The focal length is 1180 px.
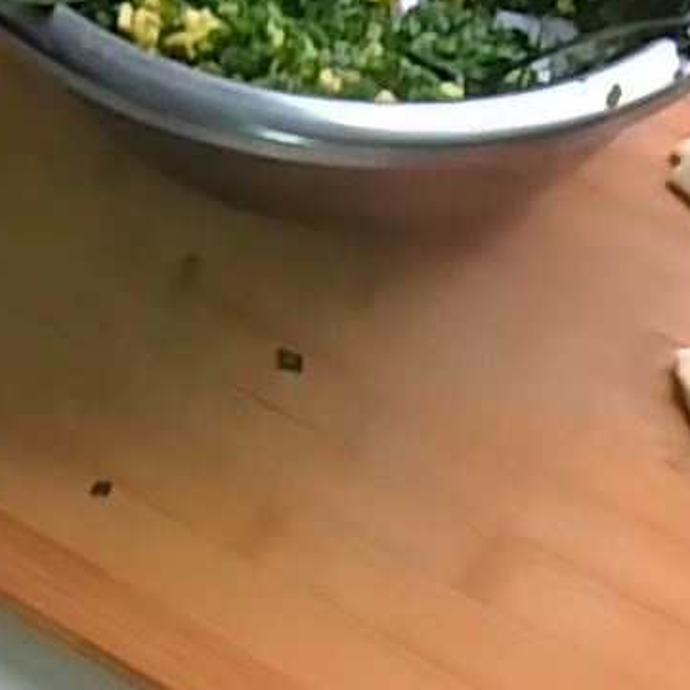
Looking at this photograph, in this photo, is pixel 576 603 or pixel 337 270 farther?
pixel 337 270

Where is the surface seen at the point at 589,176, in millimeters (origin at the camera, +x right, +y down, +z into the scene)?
(87, -60, 411)

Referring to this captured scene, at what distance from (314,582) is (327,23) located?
181mm

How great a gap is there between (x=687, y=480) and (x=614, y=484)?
0.022 meters

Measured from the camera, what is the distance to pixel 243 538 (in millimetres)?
337

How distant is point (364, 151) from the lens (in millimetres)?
315

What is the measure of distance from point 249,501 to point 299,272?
0.258 ft

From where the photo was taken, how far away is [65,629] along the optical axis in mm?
328

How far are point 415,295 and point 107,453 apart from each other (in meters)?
0.106

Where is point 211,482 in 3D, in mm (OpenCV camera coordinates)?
(-38, 39, 346)

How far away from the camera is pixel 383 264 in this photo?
1.266 ft

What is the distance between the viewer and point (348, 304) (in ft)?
1.239

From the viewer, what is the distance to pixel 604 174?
412 millimetres

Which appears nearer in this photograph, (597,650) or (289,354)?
(597,650)

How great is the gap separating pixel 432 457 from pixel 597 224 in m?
0.106

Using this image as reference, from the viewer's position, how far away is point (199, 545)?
33.6 centimetres

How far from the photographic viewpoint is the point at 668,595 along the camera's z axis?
1.071ft

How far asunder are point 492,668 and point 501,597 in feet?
0.066

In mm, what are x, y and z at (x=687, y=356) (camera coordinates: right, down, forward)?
(108, 4, 364)

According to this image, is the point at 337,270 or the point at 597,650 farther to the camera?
the point at 337,270

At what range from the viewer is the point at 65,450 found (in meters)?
0.350
